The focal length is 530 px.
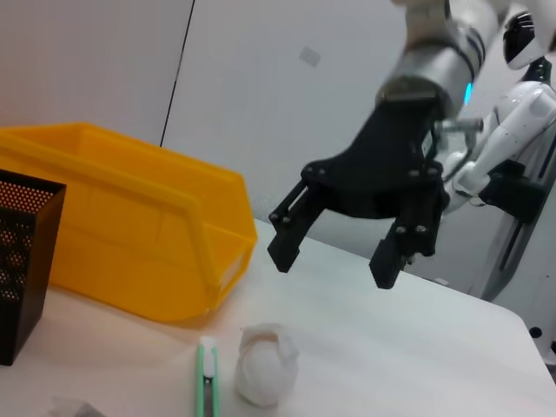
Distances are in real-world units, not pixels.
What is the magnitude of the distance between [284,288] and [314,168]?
27.8 cm

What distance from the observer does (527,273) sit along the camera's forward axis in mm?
1965

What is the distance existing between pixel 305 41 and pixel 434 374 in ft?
1.706

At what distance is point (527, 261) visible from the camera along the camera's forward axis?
6.421 feet

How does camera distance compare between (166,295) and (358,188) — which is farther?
(166,295)

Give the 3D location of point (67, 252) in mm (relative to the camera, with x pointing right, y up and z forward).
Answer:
(-173, -36, 451)

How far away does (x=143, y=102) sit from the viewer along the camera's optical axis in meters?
0.777

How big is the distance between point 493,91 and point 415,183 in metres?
2.220

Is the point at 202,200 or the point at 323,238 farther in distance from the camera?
the point at 323,238

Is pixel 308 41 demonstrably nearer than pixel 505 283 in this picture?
Yes

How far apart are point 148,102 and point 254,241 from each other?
354mm

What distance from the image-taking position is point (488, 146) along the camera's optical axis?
1830mm

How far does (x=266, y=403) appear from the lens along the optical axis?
15.30 inches

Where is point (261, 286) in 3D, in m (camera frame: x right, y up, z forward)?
(-0.011, -0.086, 0.596)

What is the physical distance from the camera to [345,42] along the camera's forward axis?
0.800 meters

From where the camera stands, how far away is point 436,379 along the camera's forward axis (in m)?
0.508

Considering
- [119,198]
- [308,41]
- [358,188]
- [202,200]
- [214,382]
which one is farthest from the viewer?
[308,41]

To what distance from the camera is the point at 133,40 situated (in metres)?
0.694

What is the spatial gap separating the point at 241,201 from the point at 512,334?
1.317ft

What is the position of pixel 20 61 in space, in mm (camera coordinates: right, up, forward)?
(-241, 143, 512)

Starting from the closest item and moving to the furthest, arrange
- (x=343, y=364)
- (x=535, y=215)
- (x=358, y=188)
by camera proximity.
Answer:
(x=358, y=188), (x=343, y=364), (x=535, y=215)

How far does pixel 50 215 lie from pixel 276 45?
547 millimetres

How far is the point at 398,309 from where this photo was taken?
65.1 centimetres
